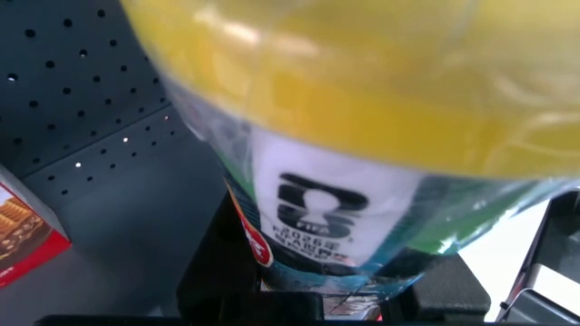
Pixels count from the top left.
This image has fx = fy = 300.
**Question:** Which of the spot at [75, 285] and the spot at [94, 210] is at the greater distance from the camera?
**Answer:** the spot at [94, 210]

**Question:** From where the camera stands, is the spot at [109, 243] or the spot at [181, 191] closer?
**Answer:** the spot at [109, 243]

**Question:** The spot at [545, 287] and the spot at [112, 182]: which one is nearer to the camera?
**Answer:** the spot at [112, 182]

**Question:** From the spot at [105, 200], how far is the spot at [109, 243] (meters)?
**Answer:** around 0.050 metres

